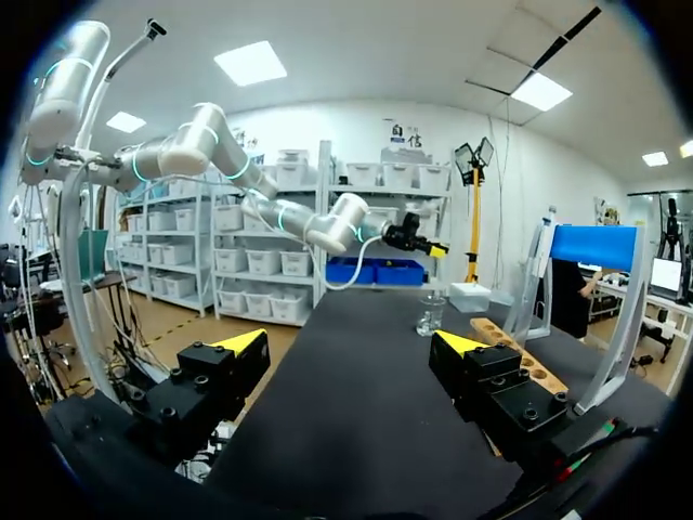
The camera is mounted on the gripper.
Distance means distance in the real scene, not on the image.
Input: Let me check the distance from the spot at pixel (283, 436) to the spot at pixel (300, 174).
Output: Between the spot at pixel (283, 436) and the spot at pixel (300, 174), the distance is 2.11 meters.
Input: What's farther from the viewpoint: the spot at pixel (301, 339) or the spot at pixel (401, 185)?
Output: Looking at the spot at pixel (301, 339) and the spot at pixel (401, 185), the one further back is the spot at pixel (401, 185).
Input: depth of the spot at pixel (283, 436)
Output: The range from the camera to the spot at pixel (283, 436) is 0.19 meters.
Input: Estimate depth: the spot at pixel (279, 62).
Output: Along the camera's viewing axis, the spot at pixel (279, 62) is 1.54 meters out.
Input: Say the depth of the spot at pixel (300, 174).
Output: The estimated depth of the spot at pixel (300, 174) from the camera is 2.04 meters.
